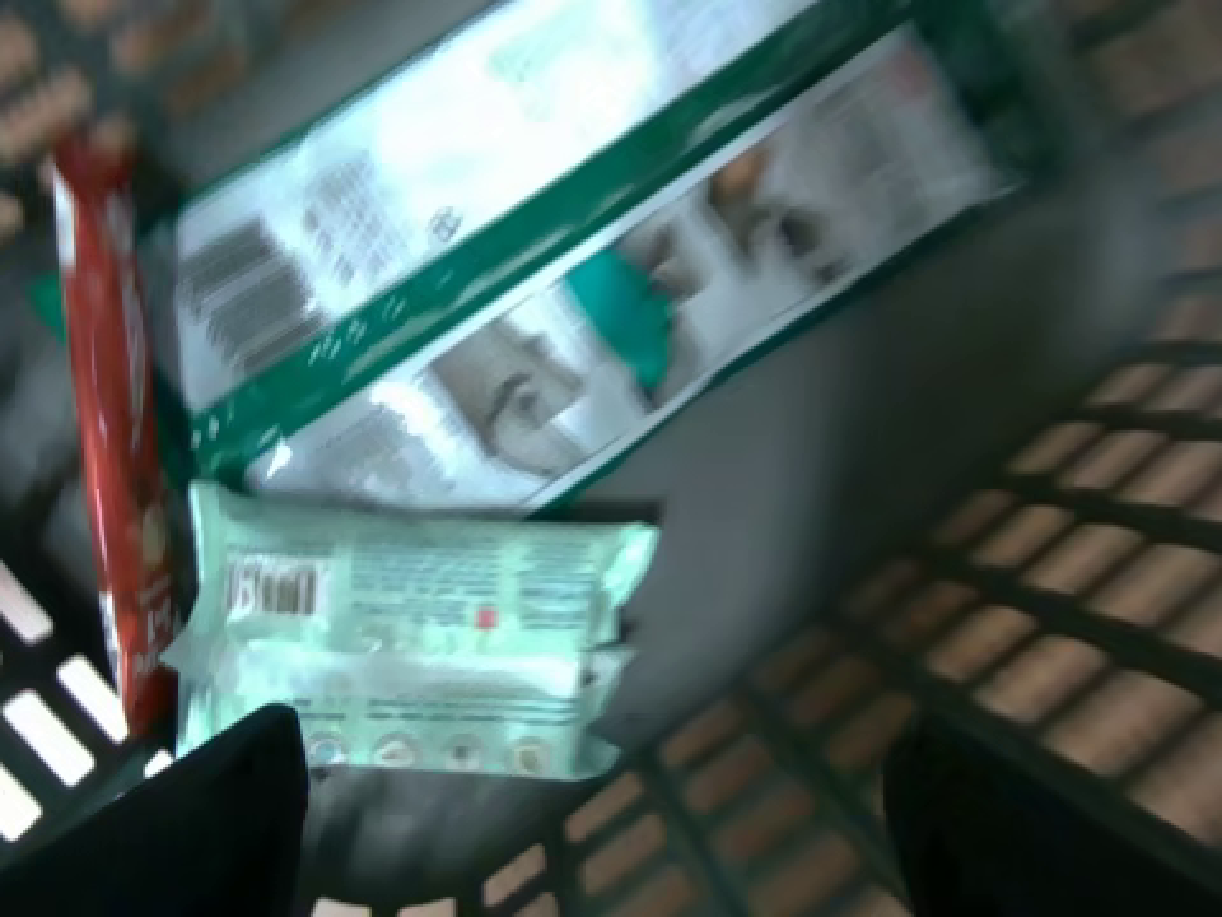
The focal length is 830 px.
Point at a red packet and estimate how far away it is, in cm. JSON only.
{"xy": [115, 436], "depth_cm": 22.8}
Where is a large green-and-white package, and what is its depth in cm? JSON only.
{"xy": [586, 255], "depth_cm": 26.0}
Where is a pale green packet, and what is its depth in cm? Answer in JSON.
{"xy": [408, 625], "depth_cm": 24.6}
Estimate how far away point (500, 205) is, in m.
0.257
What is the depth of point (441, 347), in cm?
25.6
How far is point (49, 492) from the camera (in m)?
0.242
